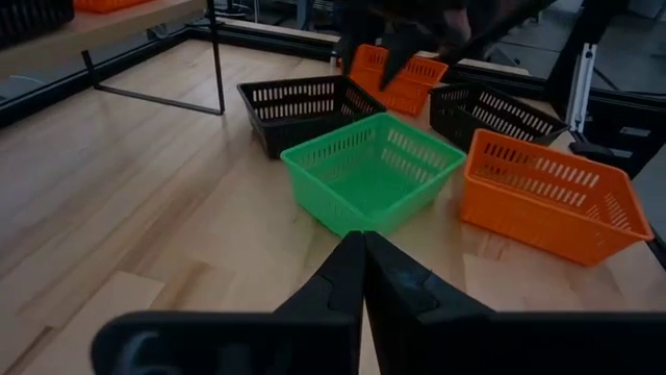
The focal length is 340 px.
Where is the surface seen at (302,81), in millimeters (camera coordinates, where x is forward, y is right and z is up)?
(481, -47, 157)

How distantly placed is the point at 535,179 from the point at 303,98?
32.1cm

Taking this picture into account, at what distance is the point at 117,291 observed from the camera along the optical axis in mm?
254

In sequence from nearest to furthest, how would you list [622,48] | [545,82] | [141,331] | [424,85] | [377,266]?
[141,331], [377,266], [424,85], [545,82], [622,48]

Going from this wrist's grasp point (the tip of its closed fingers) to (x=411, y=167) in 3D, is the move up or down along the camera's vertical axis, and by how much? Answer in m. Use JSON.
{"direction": "up", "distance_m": 0.047}

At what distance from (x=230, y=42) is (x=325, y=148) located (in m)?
0.506

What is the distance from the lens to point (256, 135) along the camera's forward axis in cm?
44.4

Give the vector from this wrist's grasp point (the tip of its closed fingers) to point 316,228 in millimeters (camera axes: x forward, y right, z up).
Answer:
(215, -28, -16)

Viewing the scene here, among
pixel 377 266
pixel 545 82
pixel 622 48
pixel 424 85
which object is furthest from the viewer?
pixel 622 48

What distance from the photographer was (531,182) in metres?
0.389

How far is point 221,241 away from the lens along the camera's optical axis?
30.2 centimetres

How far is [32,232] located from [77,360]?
5.43 inches

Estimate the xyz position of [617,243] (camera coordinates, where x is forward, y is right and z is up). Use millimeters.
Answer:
(292, 247, -45)

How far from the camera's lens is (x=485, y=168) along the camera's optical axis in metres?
0.404

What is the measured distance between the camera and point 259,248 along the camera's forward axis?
0.300 metres

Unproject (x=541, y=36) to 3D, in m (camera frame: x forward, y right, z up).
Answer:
(3.302, 2.042, 1.532)

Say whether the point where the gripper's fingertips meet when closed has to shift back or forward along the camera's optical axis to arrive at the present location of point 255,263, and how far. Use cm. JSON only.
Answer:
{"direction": "forward", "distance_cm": 17.8}

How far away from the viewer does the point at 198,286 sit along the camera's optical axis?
0.868ft

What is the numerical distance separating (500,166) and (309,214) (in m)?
0.232

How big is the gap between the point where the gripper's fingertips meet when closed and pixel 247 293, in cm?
18.5

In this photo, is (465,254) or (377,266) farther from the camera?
(465,254)

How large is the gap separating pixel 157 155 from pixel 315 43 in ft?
1.491

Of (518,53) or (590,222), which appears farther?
(518,53)

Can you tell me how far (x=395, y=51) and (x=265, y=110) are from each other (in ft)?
0.633

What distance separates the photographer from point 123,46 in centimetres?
59.2

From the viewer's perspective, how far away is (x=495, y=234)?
0.343 metres

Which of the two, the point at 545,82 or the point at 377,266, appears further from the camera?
the point at 545,82
